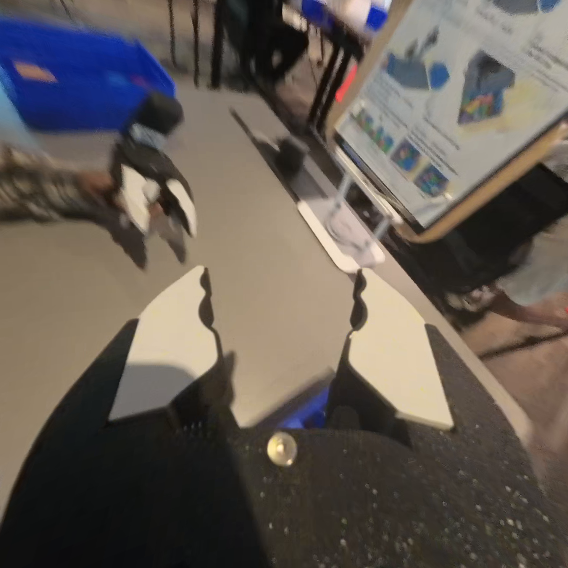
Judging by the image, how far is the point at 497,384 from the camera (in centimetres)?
51.6

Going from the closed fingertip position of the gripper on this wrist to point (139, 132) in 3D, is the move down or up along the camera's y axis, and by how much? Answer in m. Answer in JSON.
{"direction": "up", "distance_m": 0.199}

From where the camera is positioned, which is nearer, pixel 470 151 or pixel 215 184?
pixel 470 151

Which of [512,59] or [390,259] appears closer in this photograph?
[512,59]

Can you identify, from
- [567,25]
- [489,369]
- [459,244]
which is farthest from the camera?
[489,369]

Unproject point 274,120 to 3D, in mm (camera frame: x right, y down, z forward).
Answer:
(-32, -569, 830)

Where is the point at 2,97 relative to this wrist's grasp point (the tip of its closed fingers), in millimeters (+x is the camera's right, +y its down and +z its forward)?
(-587, -380, 353)

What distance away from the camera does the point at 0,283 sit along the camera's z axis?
0.328 m

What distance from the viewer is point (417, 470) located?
0.152 feet

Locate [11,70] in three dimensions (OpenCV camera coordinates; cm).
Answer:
(-58.7, -46.0, 51.3)

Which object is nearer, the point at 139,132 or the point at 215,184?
the point at 139,132

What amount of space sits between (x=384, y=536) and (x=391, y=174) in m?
0.501

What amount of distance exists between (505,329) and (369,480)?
2474 millimetres

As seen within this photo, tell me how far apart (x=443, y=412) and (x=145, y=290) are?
1.383ft

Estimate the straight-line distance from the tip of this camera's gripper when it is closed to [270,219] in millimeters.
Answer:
449

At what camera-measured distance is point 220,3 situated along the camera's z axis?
1.043 meters

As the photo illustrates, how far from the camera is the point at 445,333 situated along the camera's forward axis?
1.807ft

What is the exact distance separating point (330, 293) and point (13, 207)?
54.9 cm

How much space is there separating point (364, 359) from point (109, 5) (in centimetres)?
441.3

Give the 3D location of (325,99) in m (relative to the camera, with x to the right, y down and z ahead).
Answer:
(0.406, -1.812, 2.345)

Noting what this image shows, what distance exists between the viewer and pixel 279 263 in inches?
19.87

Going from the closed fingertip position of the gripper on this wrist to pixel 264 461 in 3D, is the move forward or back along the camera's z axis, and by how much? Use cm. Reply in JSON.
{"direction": "back", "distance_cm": 9.6}

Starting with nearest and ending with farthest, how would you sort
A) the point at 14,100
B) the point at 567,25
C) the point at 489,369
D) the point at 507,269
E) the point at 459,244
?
1. the point at 567,25
2. the point at 14,100
3. the point at 507,269
4. the point at 459,244
5. the point at 489,369

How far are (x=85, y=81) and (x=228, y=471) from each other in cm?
68.5

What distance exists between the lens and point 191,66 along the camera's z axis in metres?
2.483

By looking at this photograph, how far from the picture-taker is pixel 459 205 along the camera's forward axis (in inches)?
14.64

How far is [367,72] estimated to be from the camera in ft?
1.448
